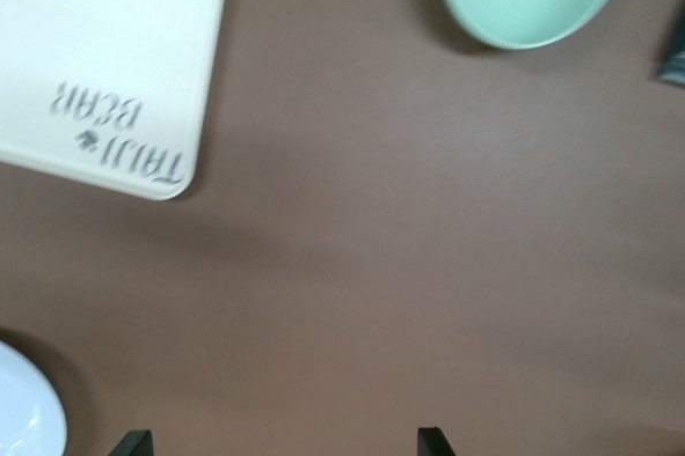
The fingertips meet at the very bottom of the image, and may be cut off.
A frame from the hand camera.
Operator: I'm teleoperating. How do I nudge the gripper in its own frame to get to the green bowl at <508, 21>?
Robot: right: 174mm, up: 245mm and forward: 237mm
